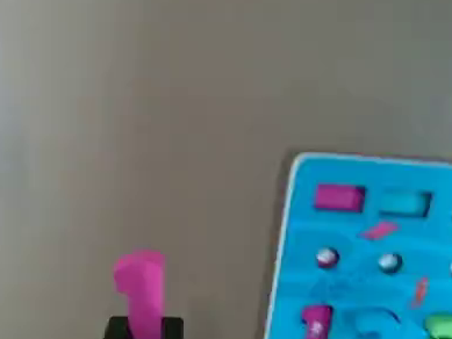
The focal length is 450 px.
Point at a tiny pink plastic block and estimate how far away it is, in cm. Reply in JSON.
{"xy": [334, 195], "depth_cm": 22.4}
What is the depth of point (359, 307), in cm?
23.8
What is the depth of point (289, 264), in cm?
23.2
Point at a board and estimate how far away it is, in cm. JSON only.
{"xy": [403, 323], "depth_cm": 24.0}
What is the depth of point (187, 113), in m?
0.22
